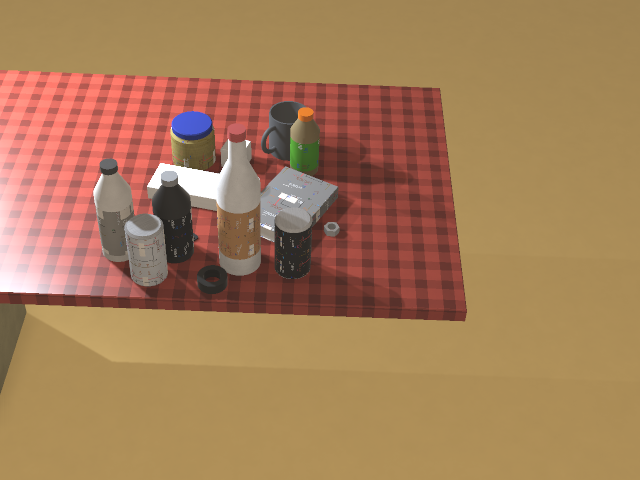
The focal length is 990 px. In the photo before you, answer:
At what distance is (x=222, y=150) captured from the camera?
198.9 centimetres

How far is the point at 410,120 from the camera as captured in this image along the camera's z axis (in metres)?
2.16

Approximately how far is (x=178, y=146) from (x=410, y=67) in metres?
2.00

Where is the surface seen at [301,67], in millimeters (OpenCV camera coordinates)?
(-71, -657, 3776)

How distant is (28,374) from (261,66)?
1614 millimetres

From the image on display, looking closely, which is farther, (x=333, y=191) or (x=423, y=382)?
(x=423, y=382)

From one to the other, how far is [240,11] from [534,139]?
135.3 cm

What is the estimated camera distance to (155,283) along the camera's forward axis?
1.76 metres

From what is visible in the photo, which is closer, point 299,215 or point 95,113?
point 299,215

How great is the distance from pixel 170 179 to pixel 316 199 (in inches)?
12.83

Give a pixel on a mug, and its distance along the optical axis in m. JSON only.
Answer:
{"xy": [280, 129], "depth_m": 1.990}

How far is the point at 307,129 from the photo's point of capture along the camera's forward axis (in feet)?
6.34

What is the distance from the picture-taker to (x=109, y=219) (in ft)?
5.70

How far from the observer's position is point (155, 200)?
1733 mm

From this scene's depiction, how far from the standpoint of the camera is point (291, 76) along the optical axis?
372.9 cm

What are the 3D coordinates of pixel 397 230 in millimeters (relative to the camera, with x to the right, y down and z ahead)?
(148, -18, 1897)

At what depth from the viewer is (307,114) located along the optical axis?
1.92m

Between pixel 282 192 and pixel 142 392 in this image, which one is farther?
pixel 142 392
